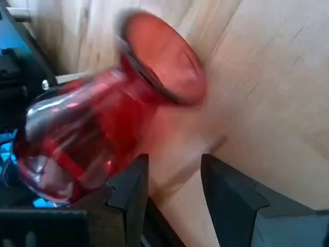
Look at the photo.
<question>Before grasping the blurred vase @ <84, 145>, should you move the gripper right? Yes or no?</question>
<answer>no</answer>
